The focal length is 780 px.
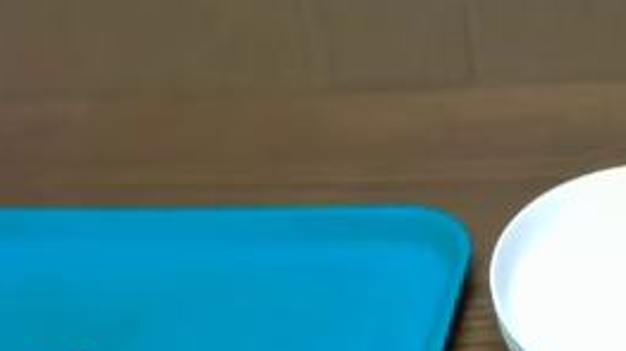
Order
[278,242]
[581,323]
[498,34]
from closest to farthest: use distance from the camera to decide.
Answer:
[581,323] → [278,242] → [498,34]

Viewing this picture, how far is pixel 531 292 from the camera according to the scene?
366mm

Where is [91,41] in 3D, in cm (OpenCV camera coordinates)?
(-20.5, -12.9, 78.8)

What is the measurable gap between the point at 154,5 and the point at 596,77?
15.87 inches

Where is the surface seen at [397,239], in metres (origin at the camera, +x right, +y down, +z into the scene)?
(0.051, 0.038, 0.458)

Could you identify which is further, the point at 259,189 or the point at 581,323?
the point at 259,189

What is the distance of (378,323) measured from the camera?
0.401 metres

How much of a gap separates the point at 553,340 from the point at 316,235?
0.578 ft

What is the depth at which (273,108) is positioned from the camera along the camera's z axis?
2.261 ft

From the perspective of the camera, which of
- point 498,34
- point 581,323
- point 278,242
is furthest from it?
point 498,34

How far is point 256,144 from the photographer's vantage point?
24.84 inches

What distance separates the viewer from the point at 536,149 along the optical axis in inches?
20.71

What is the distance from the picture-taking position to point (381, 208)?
1.536 ft

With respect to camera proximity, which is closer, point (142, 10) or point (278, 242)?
point (278, 242)

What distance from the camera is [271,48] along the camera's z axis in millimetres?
713

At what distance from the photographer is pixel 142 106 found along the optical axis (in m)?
0.761

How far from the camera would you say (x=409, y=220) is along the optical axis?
45.7cm

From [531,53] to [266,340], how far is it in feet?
1.108

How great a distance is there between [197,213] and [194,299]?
0.249 ft

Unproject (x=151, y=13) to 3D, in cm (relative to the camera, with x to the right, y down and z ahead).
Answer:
(-14.4, -15.0, 74.5)

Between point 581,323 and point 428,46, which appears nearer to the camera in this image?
point 581,323

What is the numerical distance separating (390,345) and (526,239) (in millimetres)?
85

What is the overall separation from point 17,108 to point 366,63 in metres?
0.360
